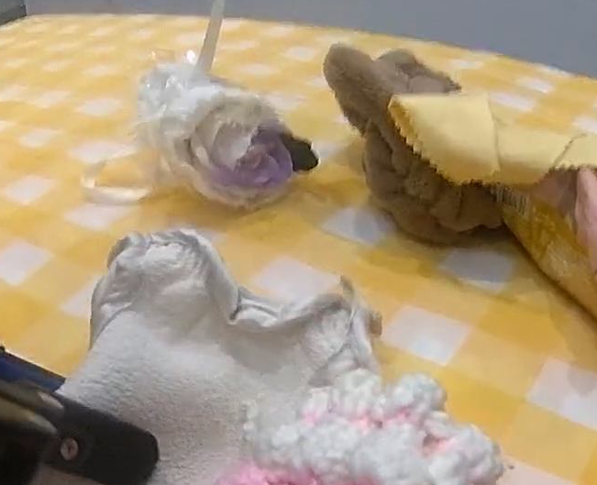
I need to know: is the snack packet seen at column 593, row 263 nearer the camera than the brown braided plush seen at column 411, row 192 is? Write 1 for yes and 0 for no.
1
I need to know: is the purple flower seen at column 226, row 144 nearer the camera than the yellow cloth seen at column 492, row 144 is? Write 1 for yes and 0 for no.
0
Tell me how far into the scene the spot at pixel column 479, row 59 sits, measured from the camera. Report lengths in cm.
It's roughly 55.5 cm from the lens.
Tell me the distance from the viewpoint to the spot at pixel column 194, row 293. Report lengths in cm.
Close to 21.2 cm.
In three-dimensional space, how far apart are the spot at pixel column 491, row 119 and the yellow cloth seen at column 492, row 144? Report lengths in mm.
Estimated: 12 mm.
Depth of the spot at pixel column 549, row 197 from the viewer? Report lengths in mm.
269 mm, roughly.
